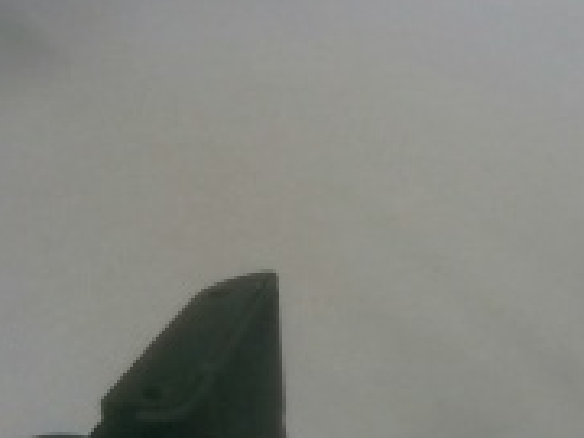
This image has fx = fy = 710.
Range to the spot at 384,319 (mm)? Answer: The depth is 198 millimetres.
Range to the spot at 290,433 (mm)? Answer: The depth is 182 millimetres.
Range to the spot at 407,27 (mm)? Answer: The depth is 283 millimetres.
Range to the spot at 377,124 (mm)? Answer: The depth is 250 millimetres.
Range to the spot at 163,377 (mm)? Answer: The depth is 77 millimetres.
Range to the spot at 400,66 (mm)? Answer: The depth is 269 millimetres.
